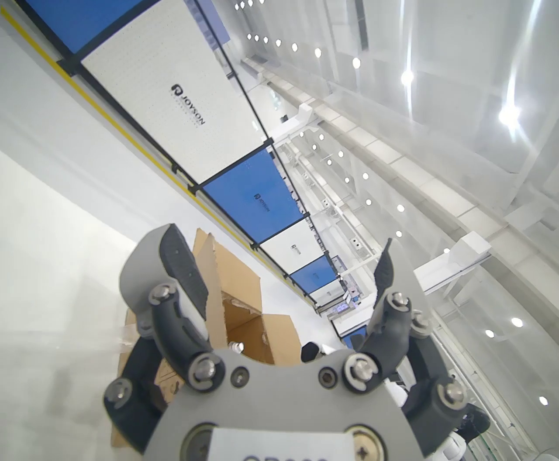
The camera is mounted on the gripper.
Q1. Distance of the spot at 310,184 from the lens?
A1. The camera is 400 in from the spot at 310,184.

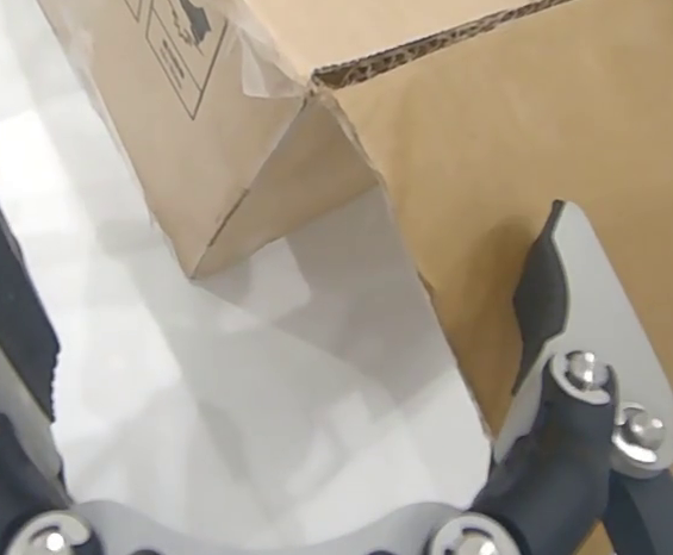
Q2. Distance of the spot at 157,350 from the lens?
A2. The camera is 10 in from the spot at 157,350.

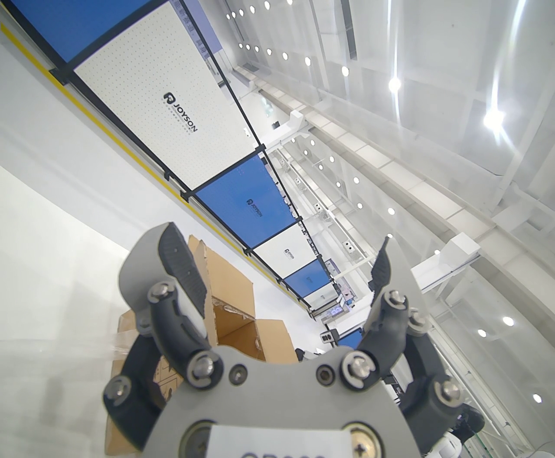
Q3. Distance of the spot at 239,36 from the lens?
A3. The camera is 444 in from the spot at 239,36.

